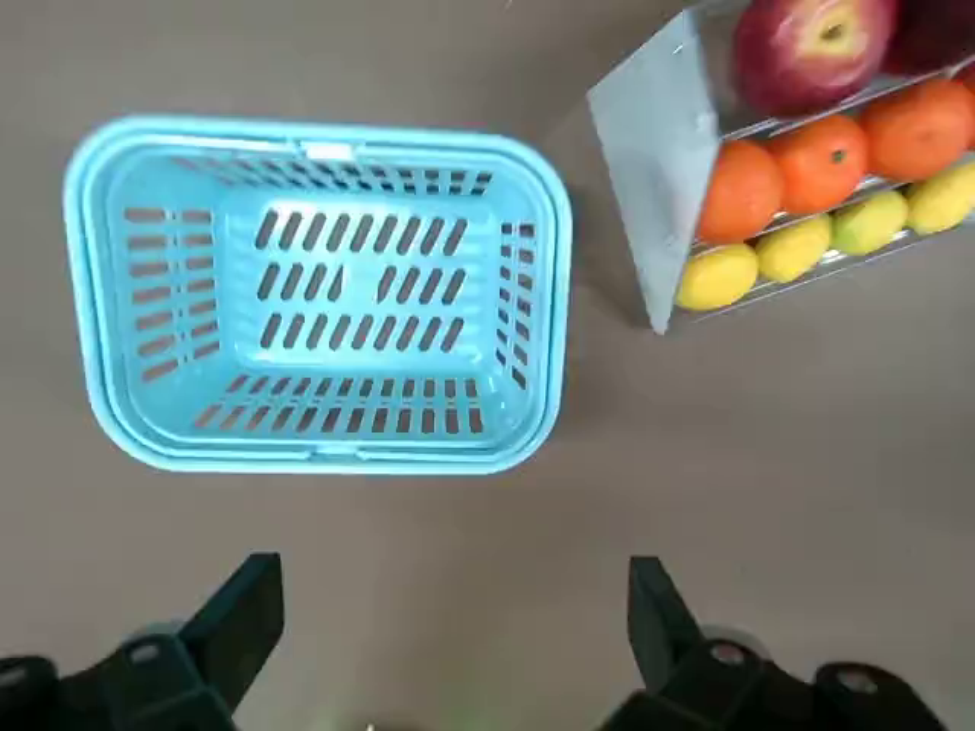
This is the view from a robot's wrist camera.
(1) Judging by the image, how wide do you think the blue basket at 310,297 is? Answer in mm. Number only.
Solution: 321
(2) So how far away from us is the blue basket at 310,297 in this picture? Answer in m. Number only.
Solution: 0.565
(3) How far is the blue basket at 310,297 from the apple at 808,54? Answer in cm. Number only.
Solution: 43.7
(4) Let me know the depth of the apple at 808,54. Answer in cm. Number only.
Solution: 30.9
